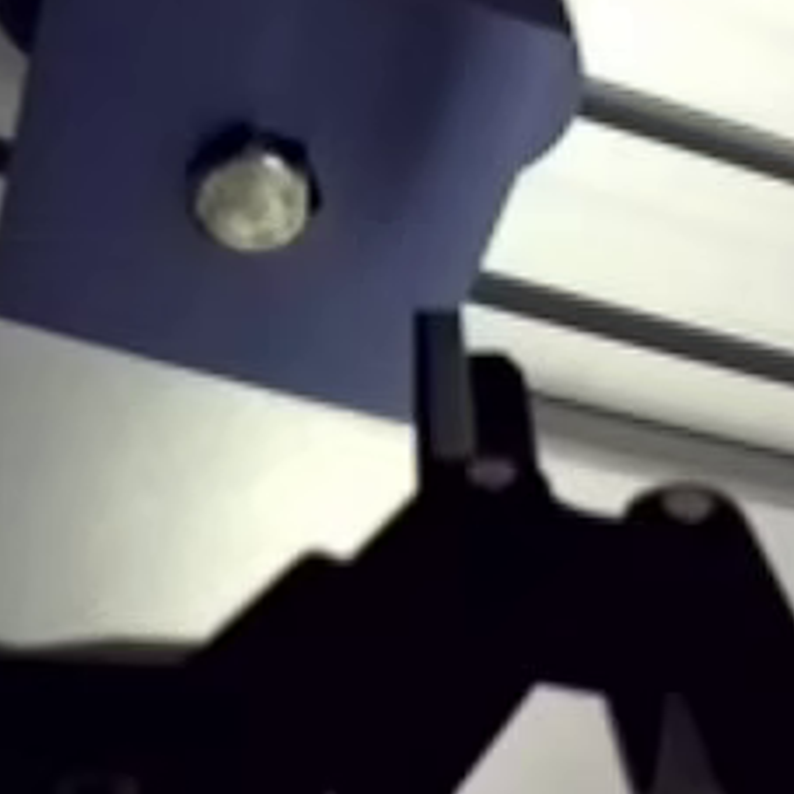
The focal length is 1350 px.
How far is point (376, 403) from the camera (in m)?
0.22
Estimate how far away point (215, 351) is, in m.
0.22
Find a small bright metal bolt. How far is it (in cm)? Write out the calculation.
Location: (257, 201)
Edge pixels: (207, 229), (305, 168)
Size in the image = √((305 − 207)² + (229 − 168)²) = 115 px
Physical size ≈ 1.8 cm
Depth = focal length × physical size ÷ size in the image = 1350 × 1.8 ÷ 115 = 21.1 cm
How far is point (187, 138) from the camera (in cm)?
19.9
